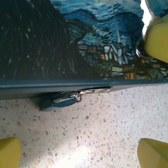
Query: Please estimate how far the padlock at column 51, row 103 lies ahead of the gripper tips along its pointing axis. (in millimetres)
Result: 29 millimeters or so.
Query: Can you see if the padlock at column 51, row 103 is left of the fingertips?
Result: yep
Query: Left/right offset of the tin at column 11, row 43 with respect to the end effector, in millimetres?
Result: 25 millimeters left, roughly.
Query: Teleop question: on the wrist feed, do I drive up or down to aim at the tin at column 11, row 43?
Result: Looks like up.
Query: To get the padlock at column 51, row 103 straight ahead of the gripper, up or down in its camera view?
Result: Shift up, then it points at the padlock at column 51, row 103.
